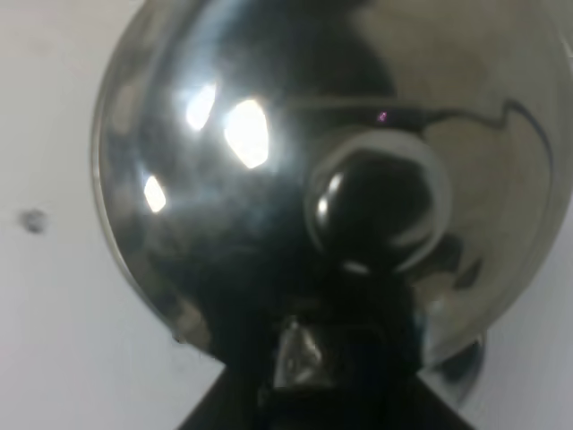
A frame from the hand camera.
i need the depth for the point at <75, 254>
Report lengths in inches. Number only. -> 9.3
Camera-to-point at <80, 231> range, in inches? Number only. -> 9.4
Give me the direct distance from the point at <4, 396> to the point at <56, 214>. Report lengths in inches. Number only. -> 3.1
